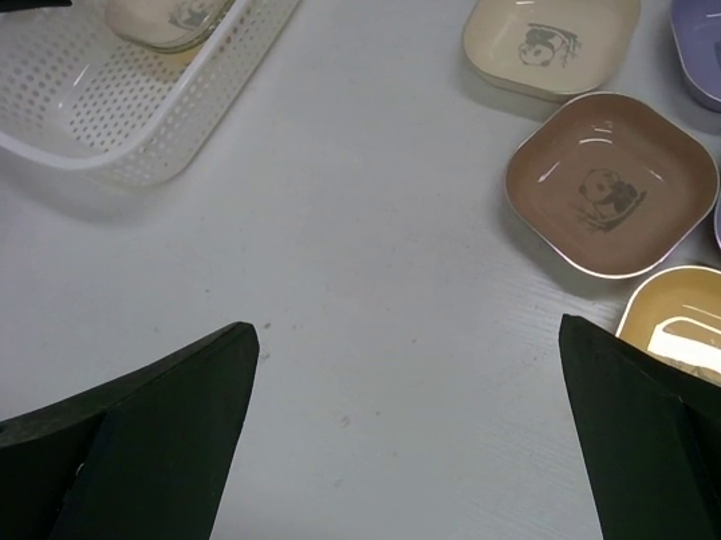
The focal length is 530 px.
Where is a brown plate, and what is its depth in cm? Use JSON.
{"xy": [613, 184], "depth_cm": 44.2}
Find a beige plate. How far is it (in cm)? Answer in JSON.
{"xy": [550, 27], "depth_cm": 50.7}
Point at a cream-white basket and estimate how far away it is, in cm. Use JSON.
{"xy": [103, 107], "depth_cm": 56.2}
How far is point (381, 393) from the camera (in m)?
0.417
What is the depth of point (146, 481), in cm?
9.1
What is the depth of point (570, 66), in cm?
48.9
